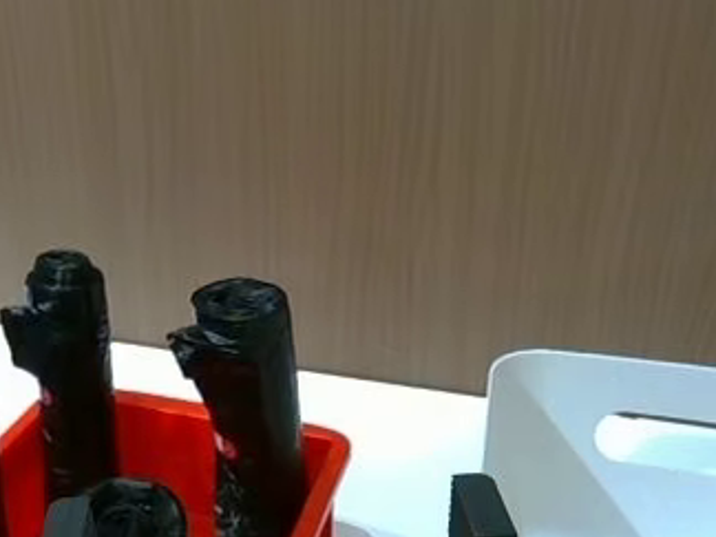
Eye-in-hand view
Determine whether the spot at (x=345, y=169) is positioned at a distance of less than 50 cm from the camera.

nope

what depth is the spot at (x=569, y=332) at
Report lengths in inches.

24.2 in

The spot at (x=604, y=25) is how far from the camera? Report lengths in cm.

53.3 cm

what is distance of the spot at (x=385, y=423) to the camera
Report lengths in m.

0.608 m

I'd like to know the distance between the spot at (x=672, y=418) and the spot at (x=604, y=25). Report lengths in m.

0.230 m

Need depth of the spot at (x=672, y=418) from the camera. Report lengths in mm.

489 mm

